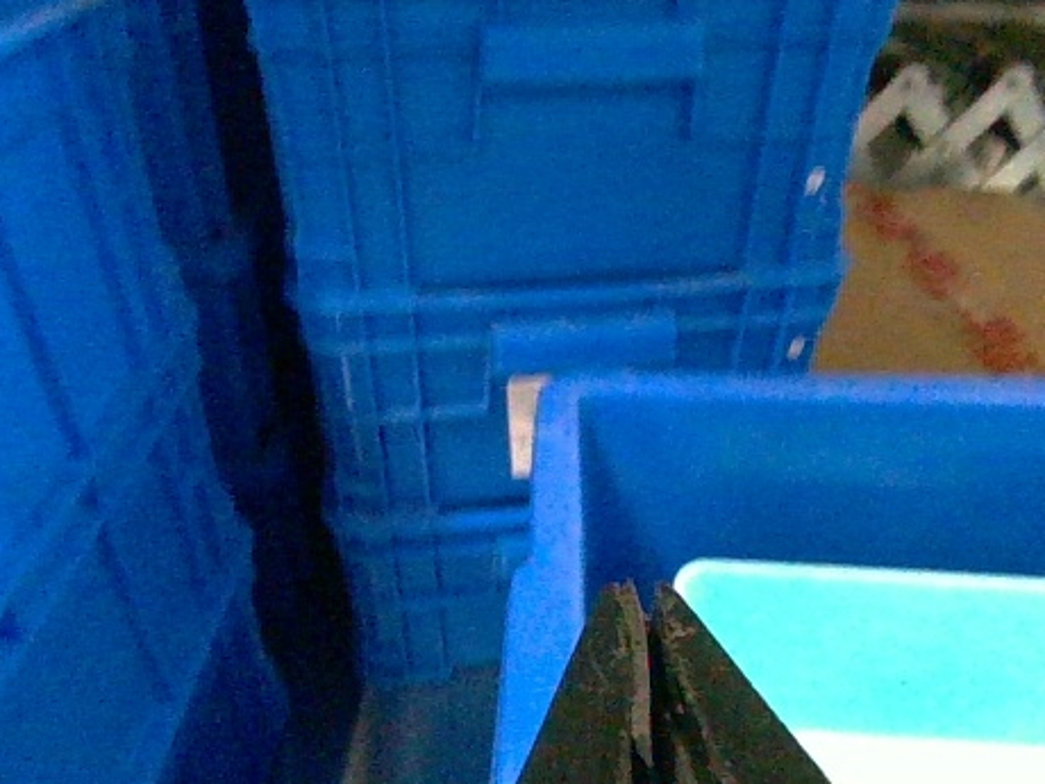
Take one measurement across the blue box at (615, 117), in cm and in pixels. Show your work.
Actual span ≈ 29.7 cm
Endpoints: (266, 85), (850, 140)
Span in the image = √((850 − 266)² + (140 − 85)²) = 587 px
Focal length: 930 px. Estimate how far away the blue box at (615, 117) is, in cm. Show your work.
Distance from the camera = focal length × actual span ÷ span in the image = 930 × 29.7 ÷ 587 = 47.1 cm
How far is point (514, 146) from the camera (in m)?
0.454
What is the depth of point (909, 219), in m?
0.938
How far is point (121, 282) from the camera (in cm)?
39.4
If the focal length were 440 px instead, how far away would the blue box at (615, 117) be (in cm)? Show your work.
Distance from the camera = focal length × actual span ÷ span in the image = 440 × 29.7 ÷ 587 = 22.3 cm
